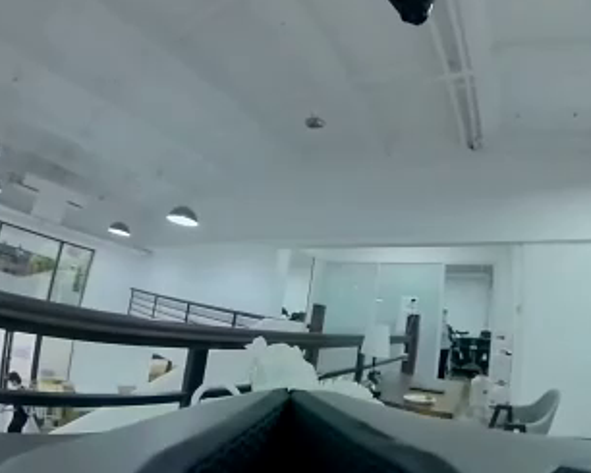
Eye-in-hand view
Would you say the spot at pixel [358, 166] sits under 3 m away from the camera? Return a boolean. False
Which is the more distant of the spot at pixel [333, 172] and the spot at pixel [103, 64]? spot at pixel [333, 172]
Identify whichever of the spot at pixel [493, 111] and the spot at pixel [340, 315] lies farther from the camera. spot at pixel [340, 315]
distance from the spot at pixel [58, 68] to the spot at pixel [493, 111] in m? Roughly is fine. Just the number. 5.3
